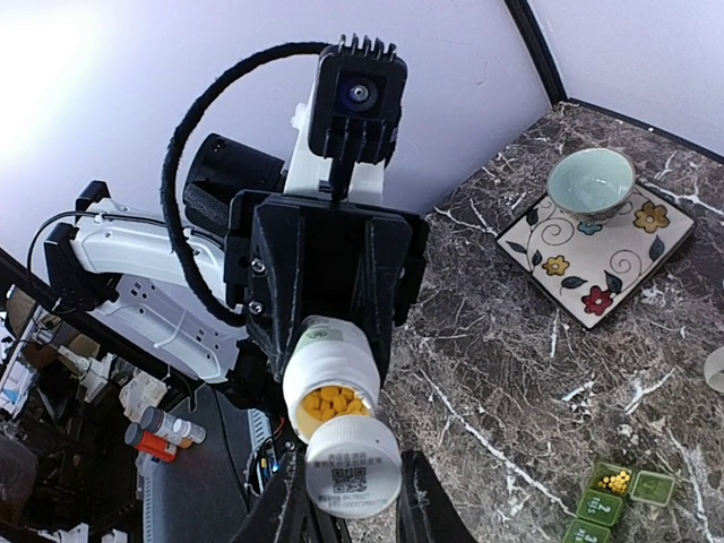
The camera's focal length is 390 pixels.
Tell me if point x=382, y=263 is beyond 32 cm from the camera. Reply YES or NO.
NO

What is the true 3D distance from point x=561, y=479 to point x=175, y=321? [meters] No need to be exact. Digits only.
0.47

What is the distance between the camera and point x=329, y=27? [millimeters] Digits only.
521

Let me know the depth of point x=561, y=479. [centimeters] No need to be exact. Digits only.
31

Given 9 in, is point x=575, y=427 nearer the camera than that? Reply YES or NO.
NO

